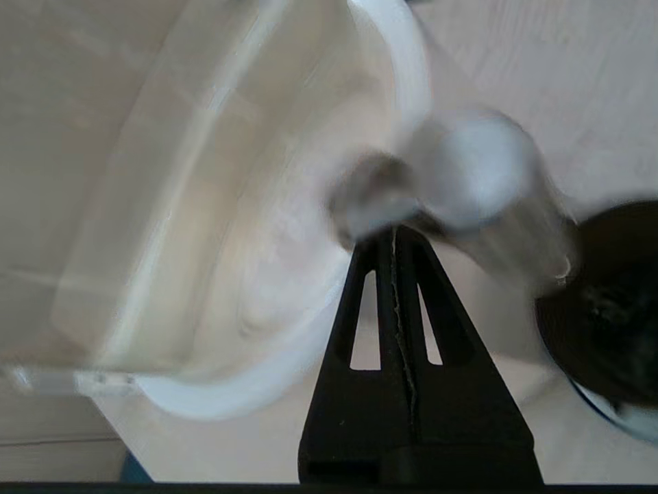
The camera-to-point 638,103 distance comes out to 31.8 cm.
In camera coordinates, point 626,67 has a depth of 33.2 cm.
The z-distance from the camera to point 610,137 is 32.3 cm.
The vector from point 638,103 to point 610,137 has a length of 3.1 cm.
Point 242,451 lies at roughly 47.5 cm from the camera.
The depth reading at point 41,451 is 106.7 cm.
